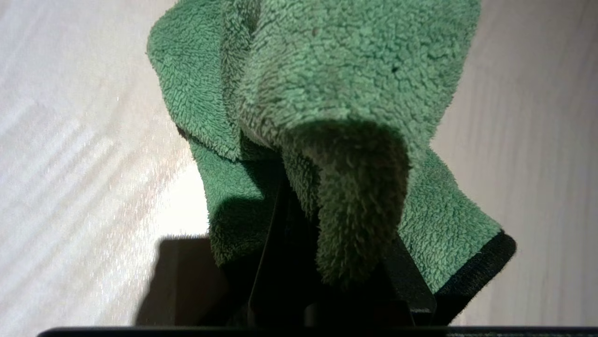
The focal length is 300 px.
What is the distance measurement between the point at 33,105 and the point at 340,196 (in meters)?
0.127

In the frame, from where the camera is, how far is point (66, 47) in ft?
0.404

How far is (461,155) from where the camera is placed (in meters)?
0.158

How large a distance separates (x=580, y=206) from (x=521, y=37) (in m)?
0.108

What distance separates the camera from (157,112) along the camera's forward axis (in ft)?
0.413

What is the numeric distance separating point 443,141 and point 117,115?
155 mm

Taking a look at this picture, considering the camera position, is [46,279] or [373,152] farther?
[46,279]

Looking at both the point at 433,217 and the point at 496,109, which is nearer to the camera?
the point at 433,217

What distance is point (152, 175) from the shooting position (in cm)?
12.1

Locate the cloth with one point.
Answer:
[327, 93]

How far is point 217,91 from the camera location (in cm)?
12.3

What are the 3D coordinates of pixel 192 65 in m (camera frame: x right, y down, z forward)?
(-0.044, -0.043, 0.122)

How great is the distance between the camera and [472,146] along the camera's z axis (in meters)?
0.161

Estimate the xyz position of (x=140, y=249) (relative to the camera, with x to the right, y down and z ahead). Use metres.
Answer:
(-0.062, 0.030, 0.115)

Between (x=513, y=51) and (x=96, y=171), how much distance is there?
0.765 ft

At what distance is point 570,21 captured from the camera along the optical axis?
7.87 inches

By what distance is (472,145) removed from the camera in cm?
16.1

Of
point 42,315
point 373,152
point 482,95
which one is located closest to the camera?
point 373,152
